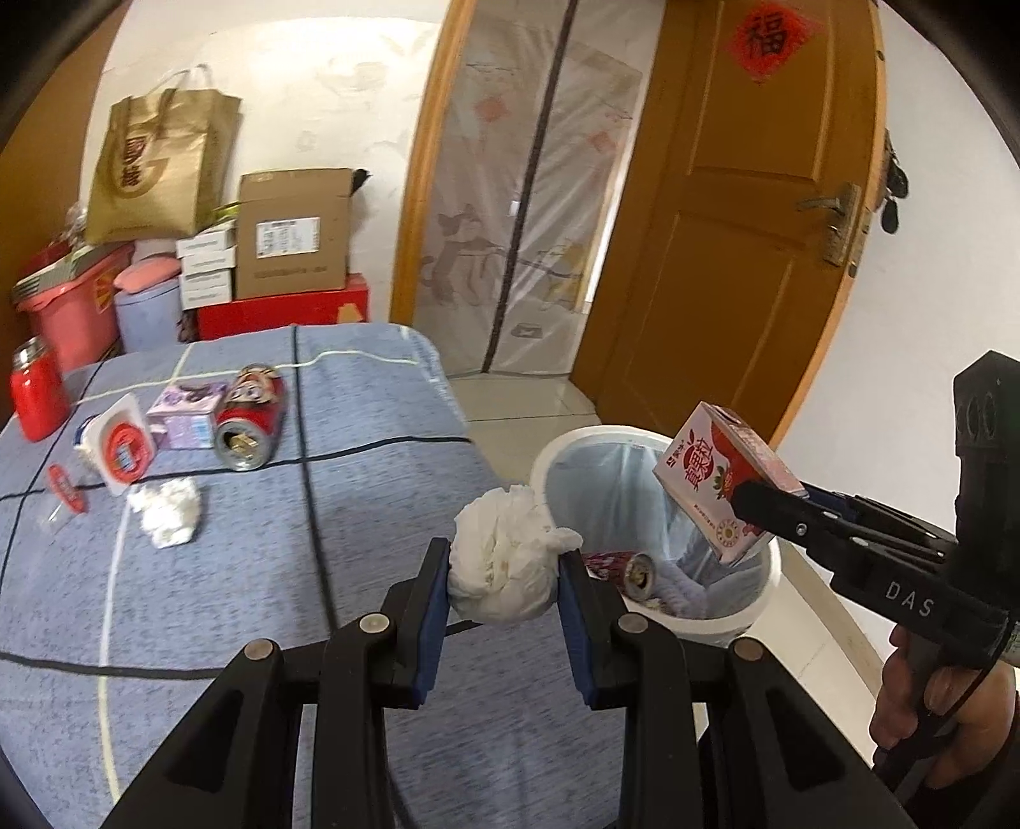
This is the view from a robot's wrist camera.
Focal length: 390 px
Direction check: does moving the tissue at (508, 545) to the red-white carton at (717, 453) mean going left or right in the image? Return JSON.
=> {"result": "right"}
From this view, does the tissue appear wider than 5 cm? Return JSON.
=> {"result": false}
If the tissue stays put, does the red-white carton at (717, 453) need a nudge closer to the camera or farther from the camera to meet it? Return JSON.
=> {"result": "closer"}
